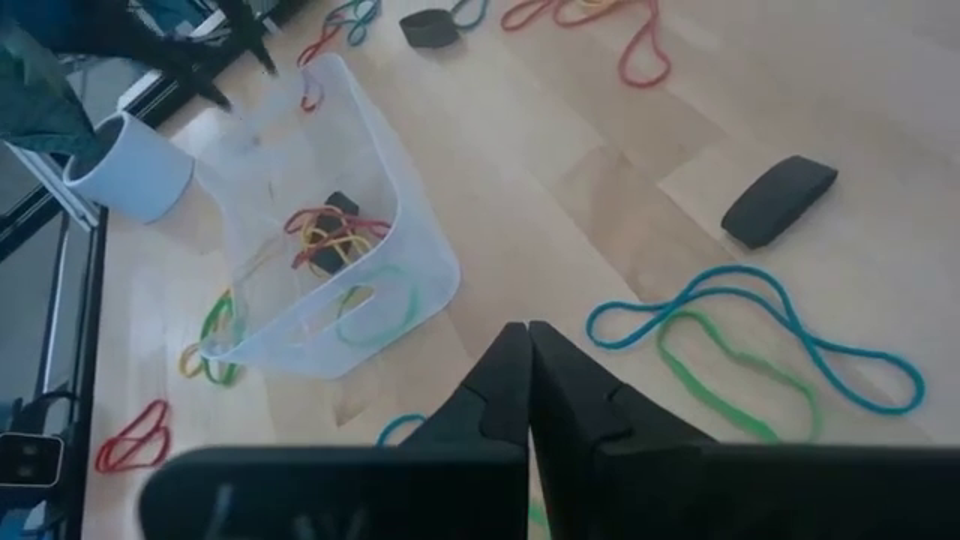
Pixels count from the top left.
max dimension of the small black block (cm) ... 5.0
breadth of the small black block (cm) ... 2.5
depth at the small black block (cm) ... 22.3
